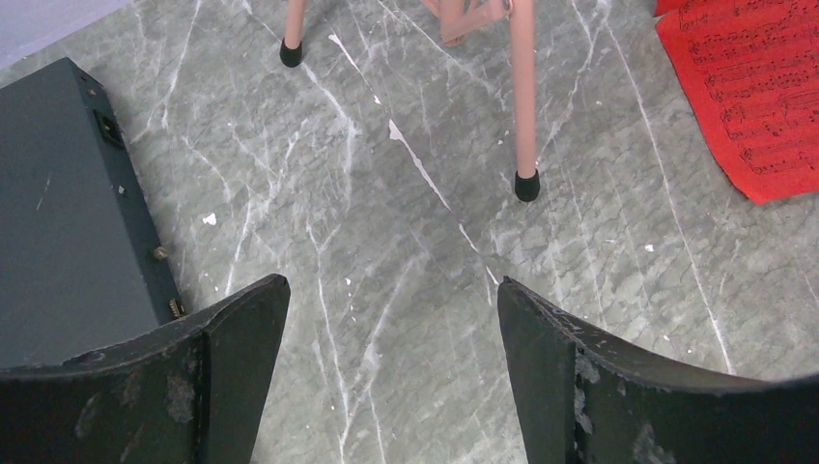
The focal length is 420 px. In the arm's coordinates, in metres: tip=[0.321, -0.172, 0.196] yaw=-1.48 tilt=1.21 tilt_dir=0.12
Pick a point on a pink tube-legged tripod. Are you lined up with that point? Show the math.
Pink tube-legged tripod: pixel (527, 176)
Going straight down, the gripper lands at: (419, 331)
Offset right in the picture: about 0.084 m
Offset up in the picture: about 0.113 m
Picture right, in the arm's axes = (cos(yaw), sin(yaw)) = (cos(-1.48), sin(-1.48)) = (0.091, -0.996)
Picture up, in the arm's axes = (-sin(yaw), cos(yaw)) = (0.996, 0.091)
Move = offset right * picture right + offset up * picture up = 0.084 * (0.091, -0.996) + 0.113 * (0.996, 0.091) = (0.120, -0.073) m
Goal = tip + move = (0.321, -0.172) + (0.120, -0.073) = (0.441, -0.245) m
Distance to move = sqrt(0.120^2 + (-0.073)^2) = 0.140 m
Lined up (within 0.02 m)? 0.140 >= 0.02, so no
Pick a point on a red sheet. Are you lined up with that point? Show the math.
Red sheet: pixel (741, 43)
Going straight down, the gripper lands at: (419, 331)
Offset right in the picture: about 0.281 m
Offset up in the picture: about 0.245 m
Picture right, in the arm's axes = (cos(yaw), sin(yaw)) = (cos(-1.48), sin(-1.48)) = (0.091, -0.996)
Picture up, in the arm's axes = (-sin(yaw), cos(yaw)) = (0.996, 0.091)
Move = offset right * picture right + offset up * picture up = 0.281 * (0.091, -0.996) + 0.245 * (0.996, 0.091) = (0.270, -0.258) m
Goal = tip + move = (0.321, -0.172) + (0.270, -0.258) = (0.591, -0.430) m
Distance to move = sqrt(0.270^2 + (-0.258)^2) = 0.373 m
Lined up (within 0.02 m)? 0.373 >= 0.02, so no
